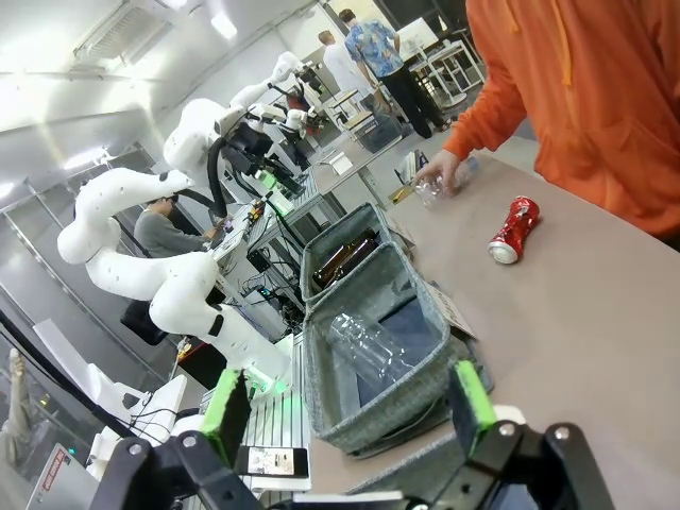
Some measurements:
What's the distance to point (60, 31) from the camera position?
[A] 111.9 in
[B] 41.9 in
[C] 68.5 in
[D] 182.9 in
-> C
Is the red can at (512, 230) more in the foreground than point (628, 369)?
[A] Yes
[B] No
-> B
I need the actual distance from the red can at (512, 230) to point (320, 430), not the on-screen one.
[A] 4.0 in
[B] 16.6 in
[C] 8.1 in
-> B
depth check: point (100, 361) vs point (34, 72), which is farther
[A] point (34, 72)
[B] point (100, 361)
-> B
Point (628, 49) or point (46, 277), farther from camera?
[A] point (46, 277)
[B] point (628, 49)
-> A
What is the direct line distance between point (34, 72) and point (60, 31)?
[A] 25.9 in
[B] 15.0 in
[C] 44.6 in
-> B
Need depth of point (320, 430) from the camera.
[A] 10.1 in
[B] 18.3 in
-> B
